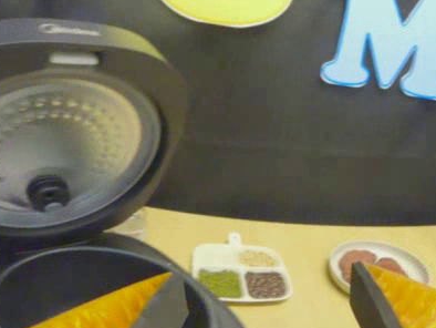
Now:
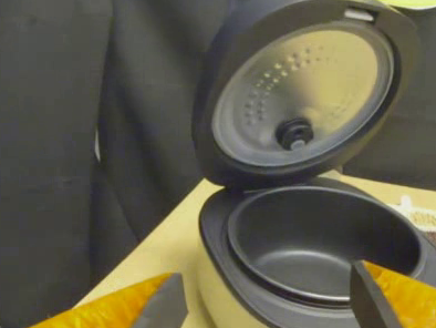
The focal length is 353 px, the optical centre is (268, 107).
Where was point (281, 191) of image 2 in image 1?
[52, 253]
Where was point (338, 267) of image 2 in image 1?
out of view
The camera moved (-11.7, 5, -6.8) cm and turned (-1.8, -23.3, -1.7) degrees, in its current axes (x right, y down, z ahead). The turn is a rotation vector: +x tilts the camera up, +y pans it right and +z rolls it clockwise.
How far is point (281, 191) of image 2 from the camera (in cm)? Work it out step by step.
Same point in image 1: (52, 253)
Lens distortion: too large to triangulate
Depth by eye ≈ 42.6 cm
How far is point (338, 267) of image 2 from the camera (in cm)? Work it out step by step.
Same point in image 1: out of view, so can't triangulate
Depth by eye ≈ 42.7 cm
